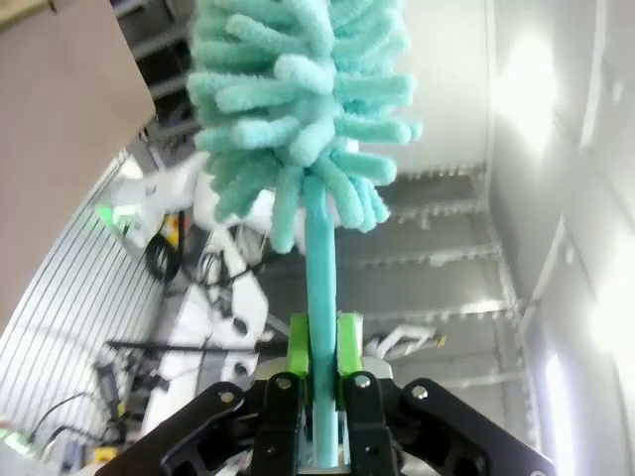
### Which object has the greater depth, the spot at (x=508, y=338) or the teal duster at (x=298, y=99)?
the spot at (x=508, y=338)

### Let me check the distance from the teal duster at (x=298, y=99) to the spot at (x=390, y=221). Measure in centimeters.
about 350.1 cm

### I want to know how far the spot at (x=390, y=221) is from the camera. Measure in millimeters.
about 3535 mm

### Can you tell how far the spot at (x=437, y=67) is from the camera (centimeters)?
about 293.2 cm

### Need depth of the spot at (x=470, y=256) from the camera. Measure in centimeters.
about 309.2 cm

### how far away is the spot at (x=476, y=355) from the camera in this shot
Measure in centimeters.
about 253.0 cm

